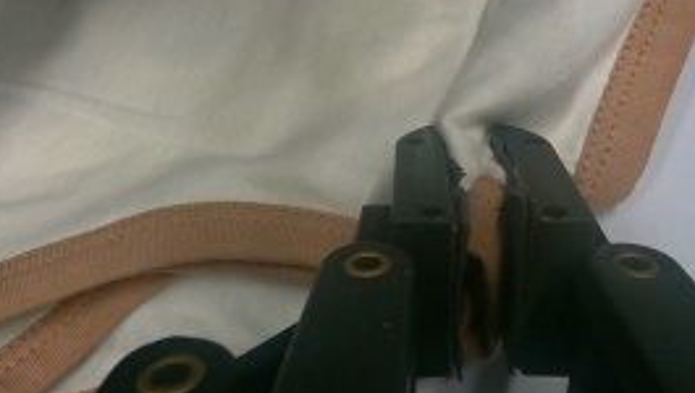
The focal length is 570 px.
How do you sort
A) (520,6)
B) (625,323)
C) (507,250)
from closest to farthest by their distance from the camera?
(625,323) → (507,250) → (520,6)

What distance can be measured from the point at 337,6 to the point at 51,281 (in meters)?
0.074

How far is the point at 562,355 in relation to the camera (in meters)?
0.077

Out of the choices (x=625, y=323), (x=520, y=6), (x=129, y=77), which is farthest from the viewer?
(x=129, y=77)

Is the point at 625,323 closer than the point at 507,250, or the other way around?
the point at 625,323

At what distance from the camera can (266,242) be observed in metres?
0.096

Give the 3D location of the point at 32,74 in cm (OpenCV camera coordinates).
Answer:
(-6.9, -2.7, 13.4)

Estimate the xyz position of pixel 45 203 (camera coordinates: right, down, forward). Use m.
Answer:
(-0.055, 0.001, 0.112)

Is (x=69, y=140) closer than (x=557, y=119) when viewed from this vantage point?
No

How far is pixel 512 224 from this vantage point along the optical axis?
3.20 inches

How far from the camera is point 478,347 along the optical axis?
8.4cm

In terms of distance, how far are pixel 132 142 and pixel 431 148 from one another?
5.9 cm

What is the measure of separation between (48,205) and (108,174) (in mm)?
12

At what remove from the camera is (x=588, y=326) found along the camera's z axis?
2.64 inches

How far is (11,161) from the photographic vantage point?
0.122 m

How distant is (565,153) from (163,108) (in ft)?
0.256

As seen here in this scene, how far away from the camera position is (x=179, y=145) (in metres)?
0.111

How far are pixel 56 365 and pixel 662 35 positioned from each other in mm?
117

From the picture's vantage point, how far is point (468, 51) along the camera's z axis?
10.6cm

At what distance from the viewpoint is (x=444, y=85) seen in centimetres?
10.3

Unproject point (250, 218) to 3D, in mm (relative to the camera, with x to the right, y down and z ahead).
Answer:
(-16, 4, 98)
